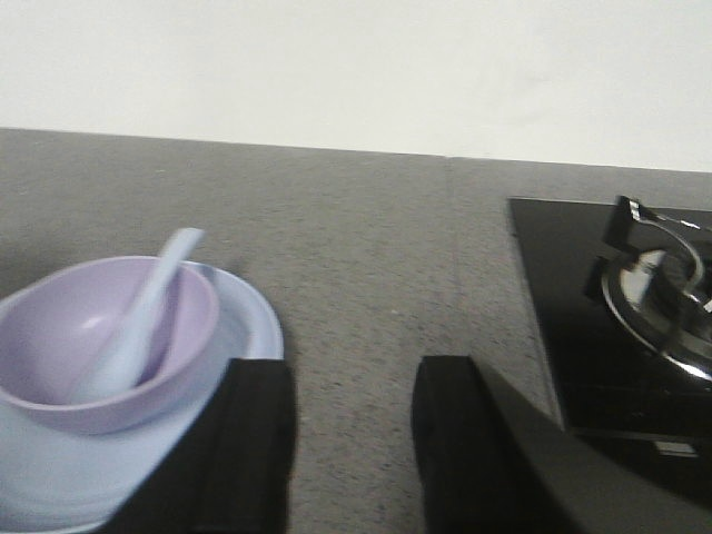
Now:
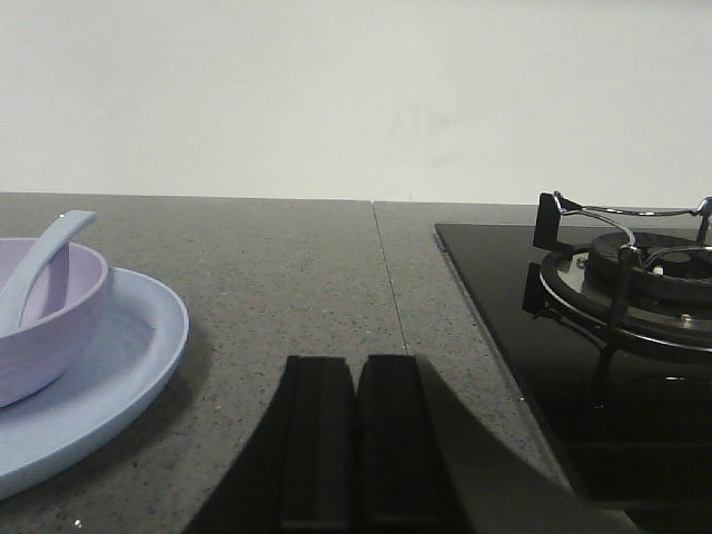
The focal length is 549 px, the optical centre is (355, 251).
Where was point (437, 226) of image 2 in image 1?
[510, 201]
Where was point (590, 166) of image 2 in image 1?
[685, 130]
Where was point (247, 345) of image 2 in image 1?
[327, 349]
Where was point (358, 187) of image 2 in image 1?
[436, 143]
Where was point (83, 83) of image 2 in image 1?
[174, 36]
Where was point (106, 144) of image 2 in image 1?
[196, 94]
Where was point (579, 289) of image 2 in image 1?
[638, 304]
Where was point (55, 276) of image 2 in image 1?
[171, 290]
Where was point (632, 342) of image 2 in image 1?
[677, 374]
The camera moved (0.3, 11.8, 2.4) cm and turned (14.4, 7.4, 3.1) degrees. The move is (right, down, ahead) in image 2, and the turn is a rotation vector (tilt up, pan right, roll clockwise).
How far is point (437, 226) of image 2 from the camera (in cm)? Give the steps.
Same point in image 1: (510, 201)
Lens distortion: small
With the camera's turn undone = (510, 201) rotated by (-14.4, -7.4, -3.1) degrees = (437, 333)
Parallax in y = 333 - 226 = 107 px
Pixels from centre = 333 - 251 = 82 px
Depth = (focal length * move down - pixels from centre * move ahead) / parallax = (549 * 11.8 - 82 * 2.4) / 107 = (6478.2 - 196.8) / 107 = 6281.4 / 107 = 58.7 cm
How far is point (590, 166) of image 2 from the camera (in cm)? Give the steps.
Same point in image 1: (685, 130)
Lens distortion: small
With the camera's turn undone = (685, 130) rotated by (-14.4, -7.4, -3.1) degrees = (585, 259)
Parallax in y = 259 - 166 = 93 px
Pixels from centre = 259 - 251 = 8 px
Depth = (focal length * move down - pixels from centre * move ahead) / parallax = (549 * 11.8 - 8 * 2.4) / 93 = (6478.2 - 19.2) / 93 = 6459 / 93 = 69.5 cm
